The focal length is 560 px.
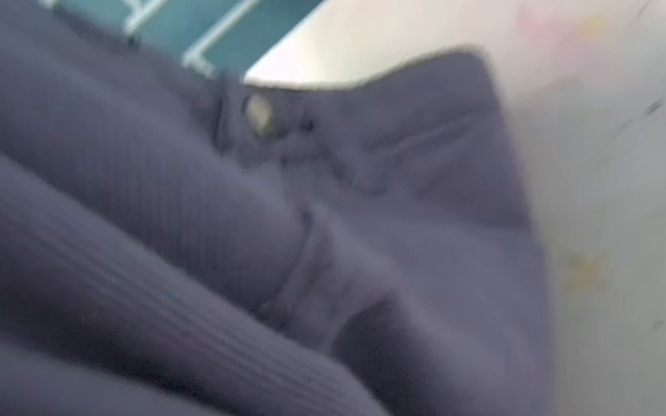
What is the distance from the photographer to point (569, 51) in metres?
0.299

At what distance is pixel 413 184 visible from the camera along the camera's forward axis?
0.754 ft

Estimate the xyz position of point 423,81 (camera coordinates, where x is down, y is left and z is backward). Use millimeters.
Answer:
(-49, -40, -248)

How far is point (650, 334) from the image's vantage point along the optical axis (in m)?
0.204

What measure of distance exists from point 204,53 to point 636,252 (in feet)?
1.155

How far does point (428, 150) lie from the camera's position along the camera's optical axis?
235mm

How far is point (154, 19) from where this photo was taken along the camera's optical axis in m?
0.457

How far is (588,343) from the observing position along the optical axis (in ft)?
0.715

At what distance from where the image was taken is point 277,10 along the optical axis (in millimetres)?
468

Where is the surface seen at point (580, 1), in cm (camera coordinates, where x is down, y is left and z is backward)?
(-10.8, -13.9, -31.2)

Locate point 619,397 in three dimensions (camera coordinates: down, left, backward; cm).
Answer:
(7.0, -11.4, -20.0)

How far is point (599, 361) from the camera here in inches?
8.33

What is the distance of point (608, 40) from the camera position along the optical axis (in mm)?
287
